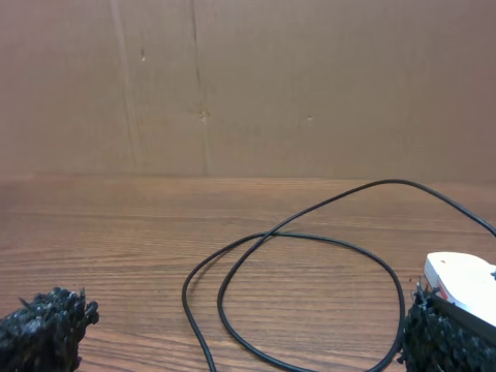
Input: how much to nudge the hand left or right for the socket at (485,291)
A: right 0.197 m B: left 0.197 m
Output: A
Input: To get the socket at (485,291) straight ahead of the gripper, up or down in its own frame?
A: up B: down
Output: B
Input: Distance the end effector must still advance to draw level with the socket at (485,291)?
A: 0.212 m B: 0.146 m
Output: B
